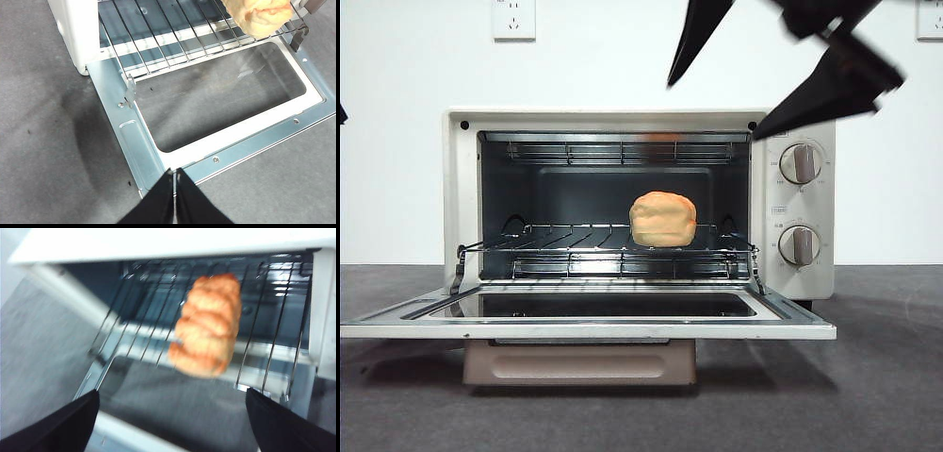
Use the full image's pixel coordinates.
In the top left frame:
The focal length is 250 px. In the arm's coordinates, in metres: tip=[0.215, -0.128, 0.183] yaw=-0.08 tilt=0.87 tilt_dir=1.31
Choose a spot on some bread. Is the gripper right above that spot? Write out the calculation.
Bread: at (256, 4)
Where the gripper would land: (144, 216)
Error right in the image ≈ 0.097 m
Error up in the image ≈ 0.199 m
Image right, in the arm's axes = (cos(yaw), sin(yaw)) = (cos(-0.08), sin(-0.08)) = (0.997, -0.080)
Image up, in the arm's axes = (-sin(yaw), cos(yaw)) = (0.080, 0.997)
Move = error right × image right + error up × image up = 0.097 × (0.997, -0.080) + 0.199 × (0.080, 0.997) = (0.113, 0.191) m
Target = tip + move = (0.215, -0.128) + (0.113, 0.191) = (0.328, 0.063) m
Distance to move = √(0.113² + 0.191²) = 0.222 m
Lined up (within 0.02 m)? 0.222 ≥ 0.02, so no
